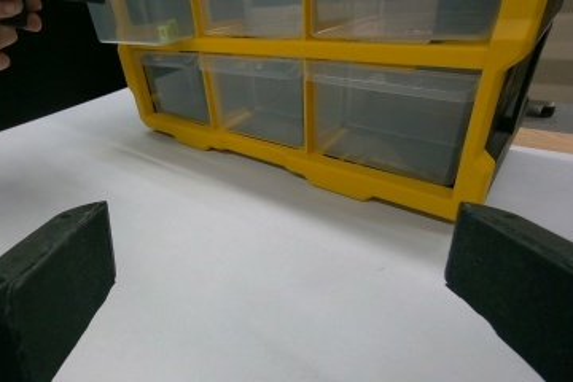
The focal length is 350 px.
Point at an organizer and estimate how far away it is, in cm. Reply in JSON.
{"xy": [363, 91], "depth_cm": 25.1}
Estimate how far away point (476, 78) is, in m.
0.193
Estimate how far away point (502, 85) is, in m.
0.193
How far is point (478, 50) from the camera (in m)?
0.185
